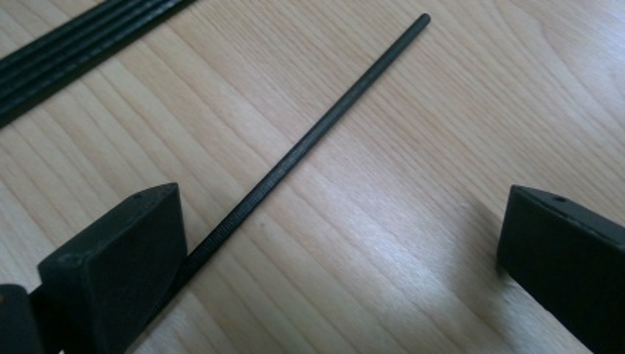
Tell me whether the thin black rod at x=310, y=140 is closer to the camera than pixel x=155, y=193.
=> no
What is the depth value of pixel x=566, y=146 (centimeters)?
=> I'd say 10.6 centimeters.
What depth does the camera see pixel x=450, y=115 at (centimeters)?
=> Roughly 11.0 centimeters from the viewpoint.
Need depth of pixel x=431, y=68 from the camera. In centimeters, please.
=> Estimated at 11.6 centimeters.
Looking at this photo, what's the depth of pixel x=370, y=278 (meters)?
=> Pixel x=370, y=278 sits about 0.092 meters away.
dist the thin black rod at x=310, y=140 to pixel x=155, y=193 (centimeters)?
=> Looks like 5.0 centimeters.
